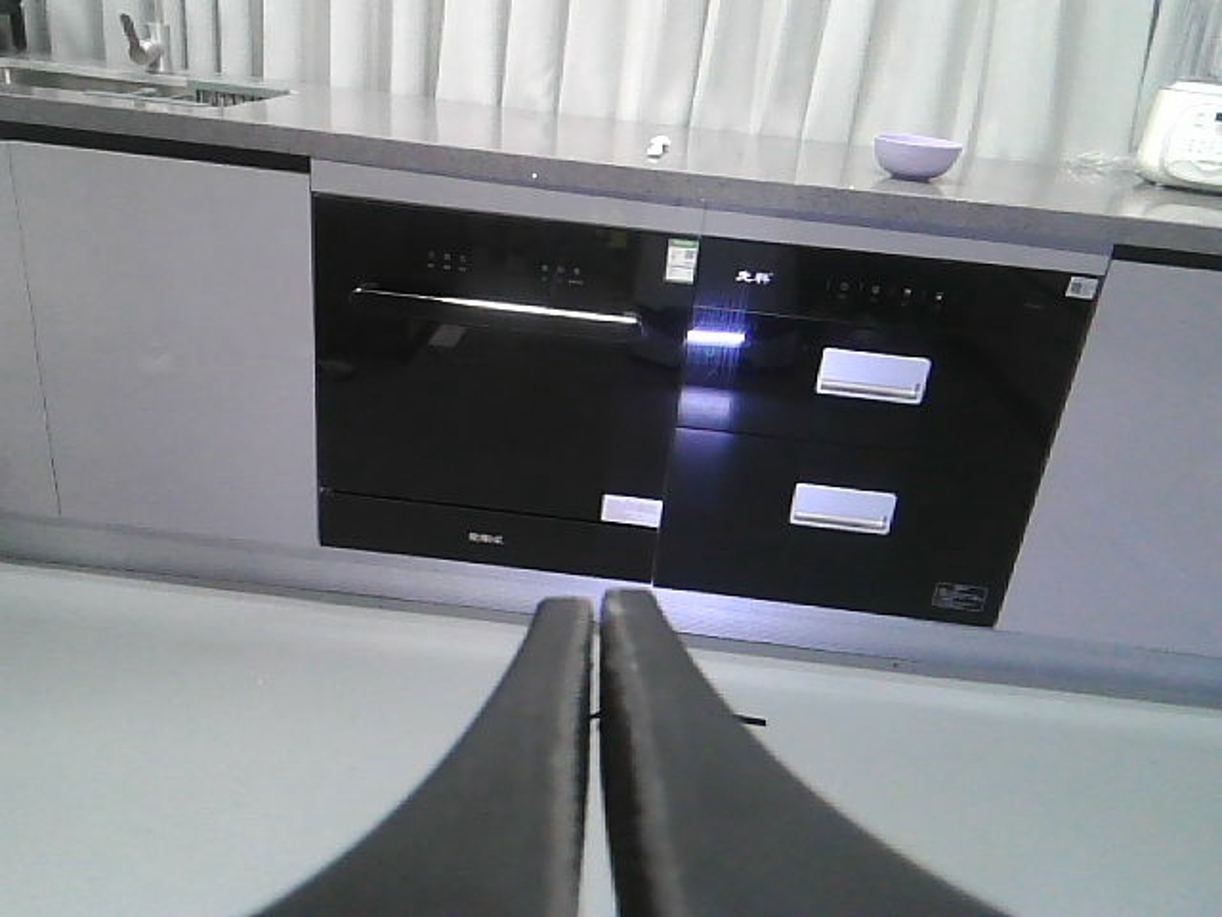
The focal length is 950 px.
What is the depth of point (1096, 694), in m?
1.662
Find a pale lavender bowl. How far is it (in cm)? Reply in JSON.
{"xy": [917, 155], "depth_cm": 143.5}
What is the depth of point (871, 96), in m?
1.910
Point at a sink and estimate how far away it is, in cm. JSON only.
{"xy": [134, 79], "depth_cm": 177.9}
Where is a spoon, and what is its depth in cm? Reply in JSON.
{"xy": [659, 144], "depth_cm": 153.8}
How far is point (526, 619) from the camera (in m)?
1.686
